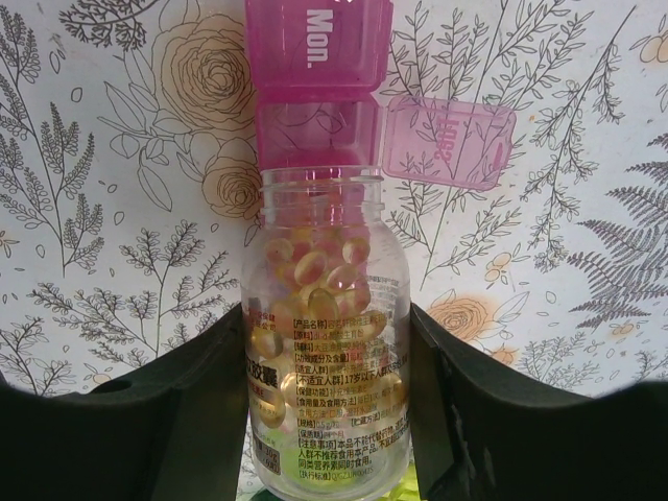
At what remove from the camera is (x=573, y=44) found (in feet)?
0.475

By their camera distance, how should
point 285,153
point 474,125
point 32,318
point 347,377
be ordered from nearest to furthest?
point 347,377 → point 285,153 → point 474,125 → point 32,318

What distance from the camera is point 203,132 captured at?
0.145 m

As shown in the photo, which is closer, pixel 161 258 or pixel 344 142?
pixel 344 142

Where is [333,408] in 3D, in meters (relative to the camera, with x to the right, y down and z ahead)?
(0.000, 0.040, 0.108)

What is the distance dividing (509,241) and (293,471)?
14.6 centimetres

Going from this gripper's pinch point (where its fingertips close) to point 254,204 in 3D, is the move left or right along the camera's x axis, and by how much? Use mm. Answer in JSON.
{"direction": "left", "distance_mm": 31}

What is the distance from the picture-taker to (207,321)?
0.203 meters

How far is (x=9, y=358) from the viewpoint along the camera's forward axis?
0.200 metres

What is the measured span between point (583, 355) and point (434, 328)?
0.216 m

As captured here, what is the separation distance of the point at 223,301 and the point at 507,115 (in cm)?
14.7

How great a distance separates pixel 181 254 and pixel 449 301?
13.7cm

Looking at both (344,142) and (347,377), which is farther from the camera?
(344,142)

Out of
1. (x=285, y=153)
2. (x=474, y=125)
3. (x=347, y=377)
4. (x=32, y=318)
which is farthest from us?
(x=32, y=318)

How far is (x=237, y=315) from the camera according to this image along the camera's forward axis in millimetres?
123

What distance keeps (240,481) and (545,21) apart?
0.343 m

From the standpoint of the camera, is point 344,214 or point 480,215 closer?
point 344,214

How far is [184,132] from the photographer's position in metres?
0.144

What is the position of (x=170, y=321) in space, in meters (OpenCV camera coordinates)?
(-0.080, 0.033, 0.200)

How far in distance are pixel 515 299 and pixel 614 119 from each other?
0.331 ft

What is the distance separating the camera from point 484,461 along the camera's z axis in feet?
0.216

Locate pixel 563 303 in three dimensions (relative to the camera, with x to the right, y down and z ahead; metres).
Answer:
(0.132, 0.028, 0.235)

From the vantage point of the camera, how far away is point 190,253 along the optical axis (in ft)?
0.579

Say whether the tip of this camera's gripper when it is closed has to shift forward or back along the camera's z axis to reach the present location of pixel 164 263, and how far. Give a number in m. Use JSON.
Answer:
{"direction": "forward", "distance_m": 0.029}

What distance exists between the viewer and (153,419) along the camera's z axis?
2.41 inches

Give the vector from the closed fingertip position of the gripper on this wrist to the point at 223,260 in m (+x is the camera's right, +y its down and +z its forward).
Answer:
(-0.048, -0.017, 0.032)

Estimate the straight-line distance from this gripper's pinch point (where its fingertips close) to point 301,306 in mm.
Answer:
44
